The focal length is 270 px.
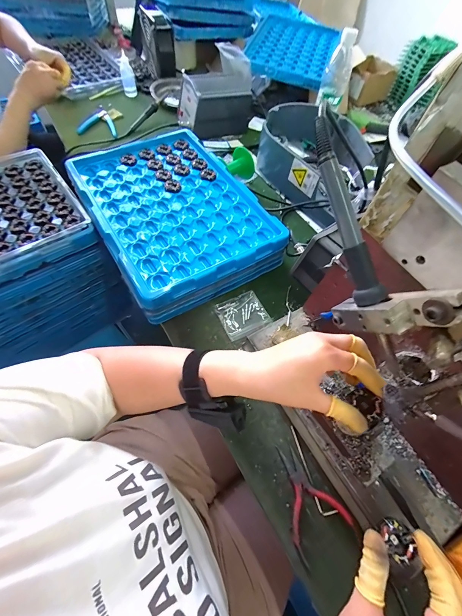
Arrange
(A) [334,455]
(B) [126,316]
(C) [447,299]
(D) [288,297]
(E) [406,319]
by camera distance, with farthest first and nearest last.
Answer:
(B) [126,316], (D) [288,297], (A) [334,455], (E) [406,319], (C) [447,299]

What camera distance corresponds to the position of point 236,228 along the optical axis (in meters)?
0.481

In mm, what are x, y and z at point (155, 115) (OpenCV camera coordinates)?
(-207, -528, 742)

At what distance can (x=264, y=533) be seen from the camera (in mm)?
464

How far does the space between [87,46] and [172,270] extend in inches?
39.95

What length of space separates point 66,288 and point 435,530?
661mm

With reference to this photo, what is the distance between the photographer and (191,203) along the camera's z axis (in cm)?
50.5

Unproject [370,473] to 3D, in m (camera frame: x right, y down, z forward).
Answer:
(0.152, 0.181, 0.295)

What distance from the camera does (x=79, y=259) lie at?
1.669ft

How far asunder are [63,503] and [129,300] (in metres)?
0.584

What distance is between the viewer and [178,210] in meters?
0.492

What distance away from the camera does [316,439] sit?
0.327m

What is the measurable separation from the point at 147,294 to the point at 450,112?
34.8cm

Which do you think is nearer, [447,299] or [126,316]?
[447,299]

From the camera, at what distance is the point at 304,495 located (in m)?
0.331

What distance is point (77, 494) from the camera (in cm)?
21.2

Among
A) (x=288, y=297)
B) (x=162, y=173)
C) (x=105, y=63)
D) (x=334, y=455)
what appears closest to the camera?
(x=334, y=455)

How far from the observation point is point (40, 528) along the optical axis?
0.574 ft

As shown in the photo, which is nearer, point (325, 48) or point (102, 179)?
point (102, 179)

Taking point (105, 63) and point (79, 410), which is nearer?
point (79, 410)

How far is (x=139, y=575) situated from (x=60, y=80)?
0.921 metres

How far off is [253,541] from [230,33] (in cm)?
132.8

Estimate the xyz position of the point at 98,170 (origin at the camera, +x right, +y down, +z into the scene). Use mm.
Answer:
(-261, -270, 530)
